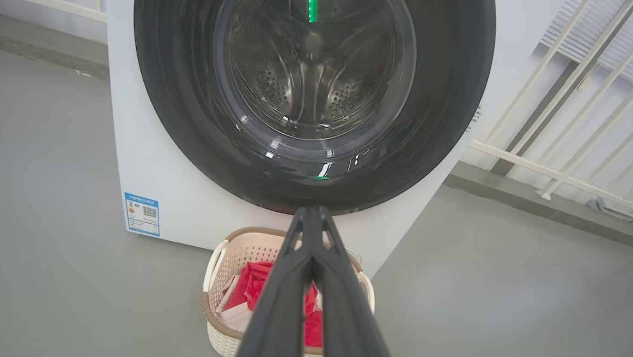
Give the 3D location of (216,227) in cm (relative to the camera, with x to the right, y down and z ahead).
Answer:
(-22.6, 11.2, 59.2)

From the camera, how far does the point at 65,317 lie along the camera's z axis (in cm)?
44.2

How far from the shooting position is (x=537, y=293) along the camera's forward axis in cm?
96.2

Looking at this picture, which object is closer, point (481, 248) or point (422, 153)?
point (422, 153)

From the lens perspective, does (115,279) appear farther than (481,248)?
No

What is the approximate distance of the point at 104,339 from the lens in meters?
0.43

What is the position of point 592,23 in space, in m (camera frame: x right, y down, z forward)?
(1.304, -0.736, 1.214)

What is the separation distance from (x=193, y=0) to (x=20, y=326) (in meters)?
0.60

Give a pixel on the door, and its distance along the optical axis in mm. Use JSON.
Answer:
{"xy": [311, 90], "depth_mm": 474}

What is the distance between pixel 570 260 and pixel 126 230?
6.048ft

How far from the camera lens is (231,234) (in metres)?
0.54

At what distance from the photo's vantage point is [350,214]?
1.882 feet

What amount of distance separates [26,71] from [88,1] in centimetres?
42.0

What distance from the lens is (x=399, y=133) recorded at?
1.475ft

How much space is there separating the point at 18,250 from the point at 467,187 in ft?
6.01

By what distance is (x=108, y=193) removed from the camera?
711mm

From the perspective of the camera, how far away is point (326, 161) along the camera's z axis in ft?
1.67

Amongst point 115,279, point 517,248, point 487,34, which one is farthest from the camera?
point 517,248
